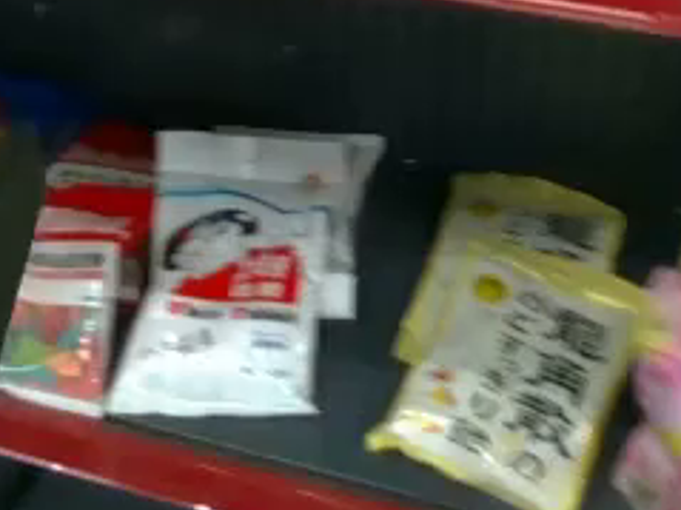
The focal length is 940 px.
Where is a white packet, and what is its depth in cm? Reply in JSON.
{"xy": [220, 354], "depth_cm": 61.8}
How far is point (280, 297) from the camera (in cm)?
63.5
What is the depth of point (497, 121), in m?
0.715
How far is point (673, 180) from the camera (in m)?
0.706
